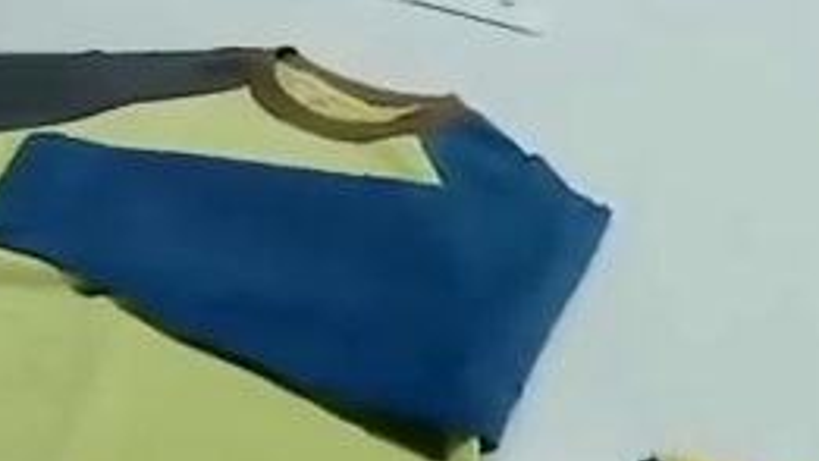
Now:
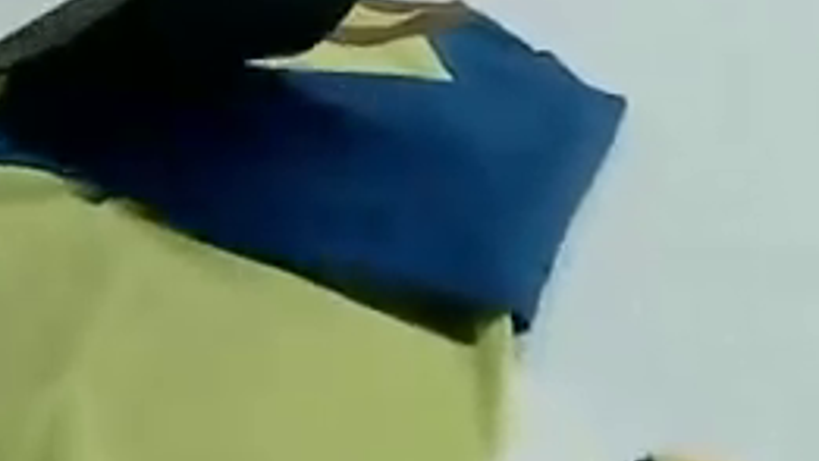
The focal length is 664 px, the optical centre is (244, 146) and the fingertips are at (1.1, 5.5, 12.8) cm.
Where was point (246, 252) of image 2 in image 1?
[228, 356]
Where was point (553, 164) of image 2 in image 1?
[534, 278]
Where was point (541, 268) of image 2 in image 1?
[513, 387]
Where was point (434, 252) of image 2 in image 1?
[409, 367]
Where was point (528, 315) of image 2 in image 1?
[496, 436]
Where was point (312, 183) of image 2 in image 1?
[295, 288]
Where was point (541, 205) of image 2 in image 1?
[518, 321]
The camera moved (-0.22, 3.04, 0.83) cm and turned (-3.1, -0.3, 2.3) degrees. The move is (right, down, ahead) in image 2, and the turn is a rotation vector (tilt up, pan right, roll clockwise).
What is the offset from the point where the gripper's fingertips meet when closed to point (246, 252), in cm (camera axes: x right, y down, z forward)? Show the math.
Same point in image 1: (228, 356)
Lens distortion: too large to triangulate
Estimated depth ~ 25.7 cm
Right of the camera = (x - centre x) * depth / focal length = (246 - 244) * 25.7 / 664 = 0.1 cm
Down from the camera = (y - centre y) * depth / focal length = (252 - 146) * 25.7 / 664 = 4.1 cm
Offset = (right, down, depth) - fingertips = (0.1, 4.1, 25.7) - (1.1, 5.5, 12.8) = (-1.0, -1.4, 12.9) cm
Would the fingertips close on that exact spot? no
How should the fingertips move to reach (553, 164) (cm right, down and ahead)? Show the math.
Same point in image 1: (534, 278)
Lens distortion: too large to triangulate
Estimated depth ~ 25.7 cm
Right of the camera ~ 12.9 cm
Down from the camera ~ 0.8 cm
Offset = (right, down, depth) - fingertips = (12.9, 0.8, 25.7) - (1.1, 5.5, 12.8) = (11.8, -4.7, 12.9) cm
Would the fingertips close on that exact spot? no
